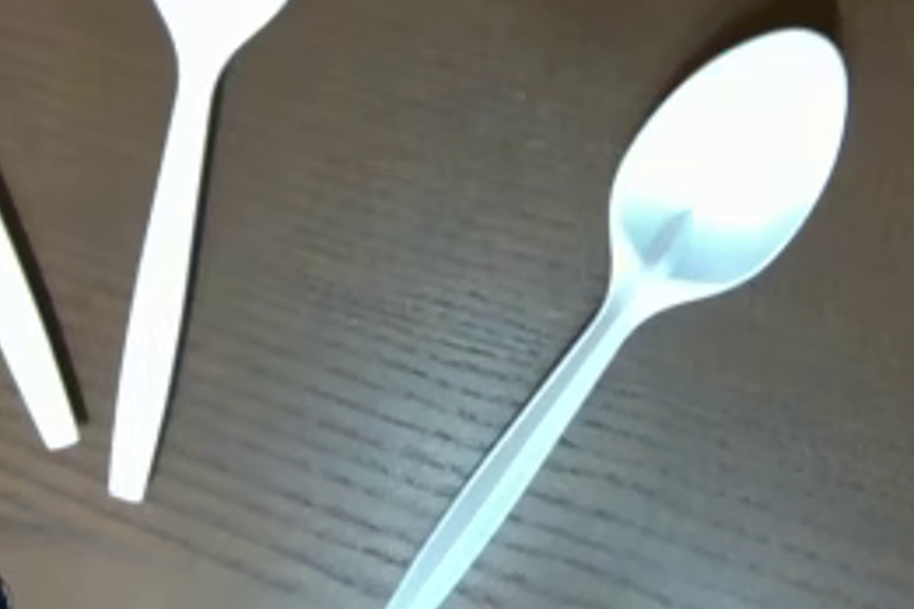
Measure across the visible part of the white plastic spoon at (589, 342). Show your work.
True size ≈ 15.1 cm
Opposite edges: (403, 575), (829, 42)
Apparent size = √((829 − 403)² + (575 − 42)²) = 682 px
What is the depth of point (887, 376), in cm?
24.4
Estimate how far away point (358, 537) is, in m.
0.262
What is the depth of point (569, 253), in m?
0.247
